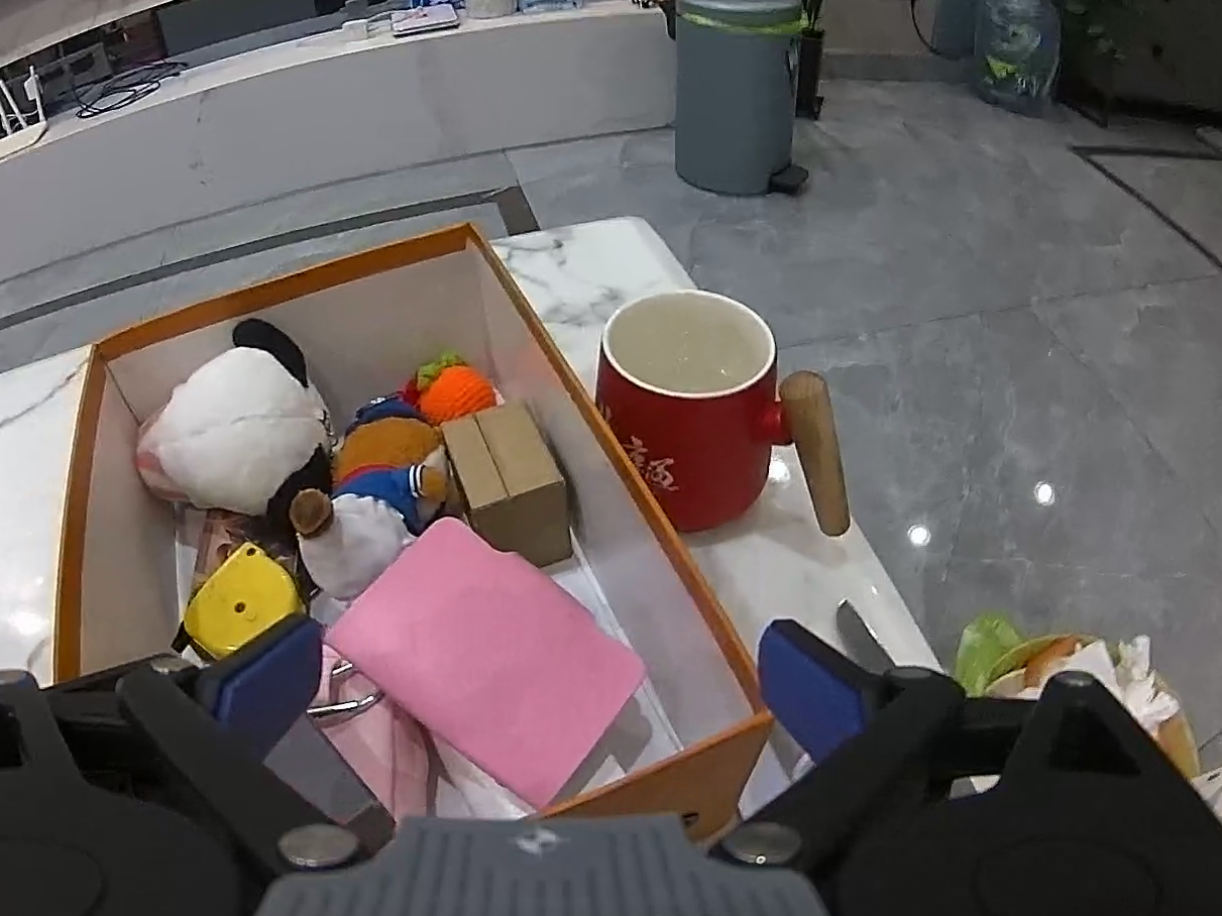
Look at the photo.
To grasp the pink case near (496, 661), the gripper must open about 10.0 centimeters.
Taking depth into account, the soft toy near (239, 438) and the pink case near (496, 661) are 15.8 centimeters apart.
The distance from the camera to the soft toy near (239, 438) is 32.4 centimeters.
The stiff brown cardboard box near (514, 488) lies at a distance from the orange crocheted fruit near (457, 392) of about 9.4 centimeters.
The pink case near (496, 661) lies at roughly 26.3 centimeters from the camera.
